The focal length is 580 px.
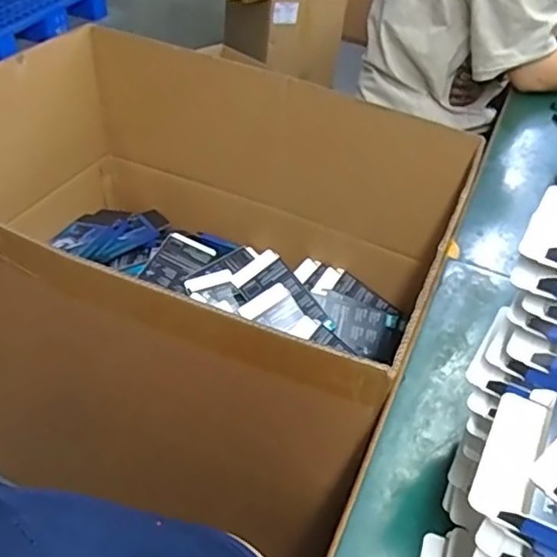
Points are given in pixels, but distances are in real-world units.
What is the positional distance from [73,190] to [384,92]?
0.64 m

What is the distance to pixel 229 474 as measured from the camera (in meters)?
0.73

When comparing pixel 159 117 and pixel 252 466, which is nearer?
pixel 252 466

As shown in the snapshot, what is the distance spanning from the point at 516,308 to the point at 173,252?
80.3 cm

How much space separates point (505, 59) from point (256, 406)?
2.499 ft

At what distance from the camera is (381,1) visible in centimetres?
115.0

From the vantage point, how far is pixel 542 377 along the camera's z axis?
0.38 metres

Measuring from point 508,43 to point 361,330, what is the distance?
54.0 cm

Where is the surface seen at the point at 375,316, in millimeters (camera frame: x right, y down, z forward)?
(175, 72, 1046)

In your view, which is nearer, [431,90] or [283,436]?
[283,436]

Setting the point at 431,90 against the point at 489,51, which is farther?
the point at 431,90

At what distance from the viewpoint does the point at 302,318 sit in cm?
98.5

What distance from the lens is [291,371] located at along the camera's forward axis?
0.59 metres

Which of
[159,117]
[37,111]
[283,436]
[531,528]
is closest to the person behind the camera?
[531,528]

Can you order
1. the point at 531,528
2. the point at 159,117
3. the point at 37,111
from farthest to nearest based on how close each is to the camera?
the point at 159,117 > the point at 37,111 > the point at 531,528

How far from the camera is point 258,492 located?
71.8cm

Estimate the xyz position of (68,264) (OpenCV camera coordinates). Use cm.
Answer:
(-21.9, -1.2, 61.5)

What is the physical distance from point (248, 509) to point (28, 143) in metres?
0.68

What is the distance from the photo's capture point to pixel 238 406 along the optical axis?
2.179 ft

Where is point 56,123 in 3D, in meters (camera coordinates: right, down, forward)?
(-0.377, -0.258, 1.023)

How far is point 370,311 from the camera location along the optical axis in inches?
41.28

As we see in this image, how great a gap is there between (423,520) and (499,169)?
2.216 ft

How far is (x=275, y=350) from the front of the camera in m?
0.57
